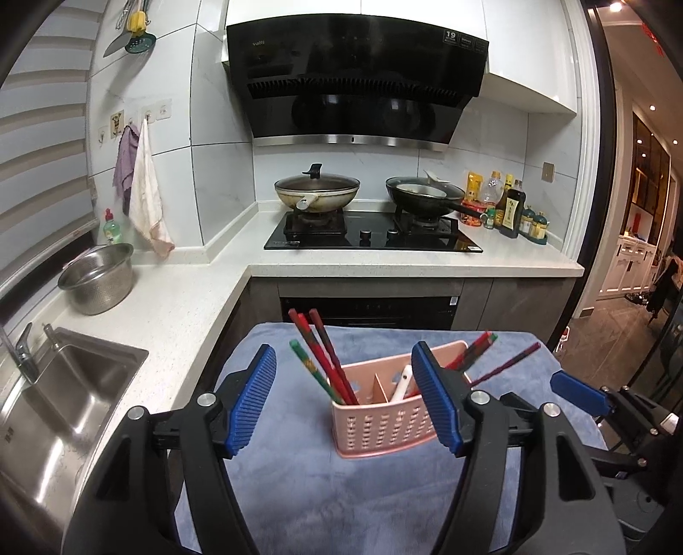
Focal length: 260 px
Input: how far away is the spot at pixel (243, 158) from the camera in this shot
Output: Approximately 100.4 centimeters
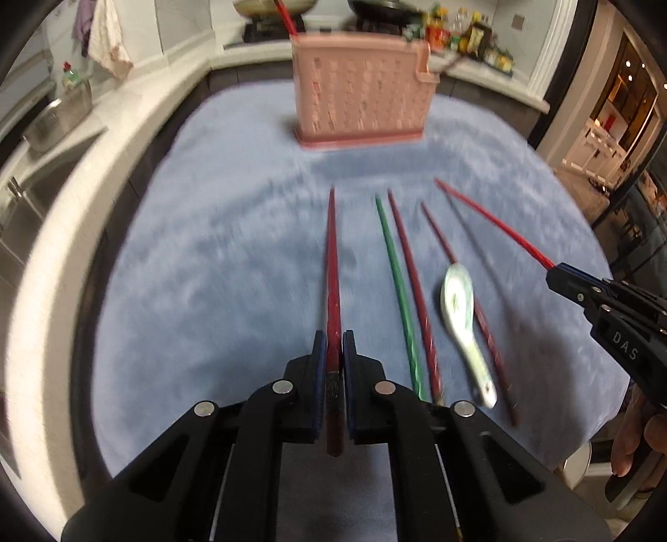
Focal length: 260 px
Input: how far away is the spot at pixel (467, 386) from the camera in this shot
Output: Approximately 17.0 centimeters
